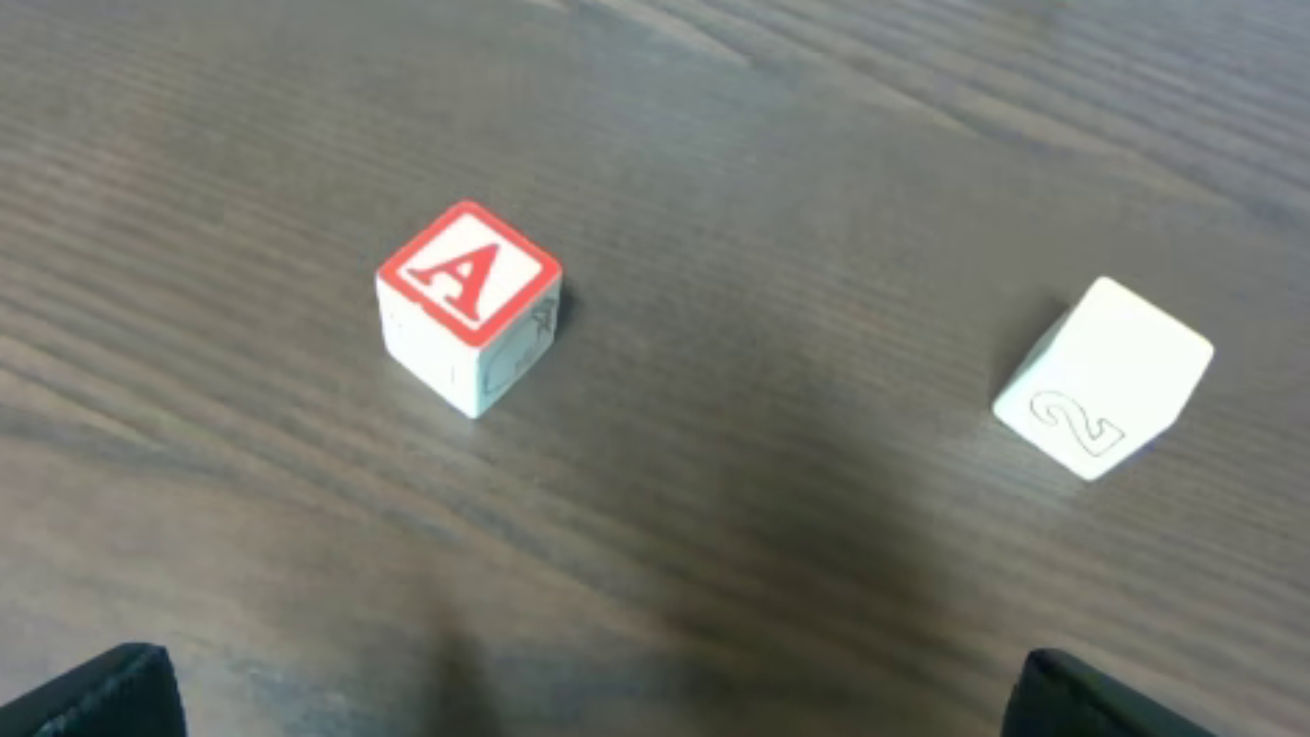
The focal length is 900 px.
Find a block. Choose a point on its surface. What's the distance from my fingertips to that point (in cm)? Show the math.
Where the fingertips would meet: pixel (576, 694), depth ≈ 9.5 cm
Block: pixel (1111, 372), depth ≈ 20.1 cm
Forward = object depth − fingertip depth = 20.1 − 9.5 = 10.6 cm
Right of the fingertips ≈ 11.9 cm
Down from the fingertips ≈ -3.4 cm
Total distance = √(forward² + right² + down²) = √(10.6² + 11.9² + (-3.4)²) = 16.3 cm
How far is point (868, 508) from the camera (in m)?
0.211
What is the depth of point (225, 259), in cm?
22.8
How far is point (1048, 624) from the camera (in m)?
0.201
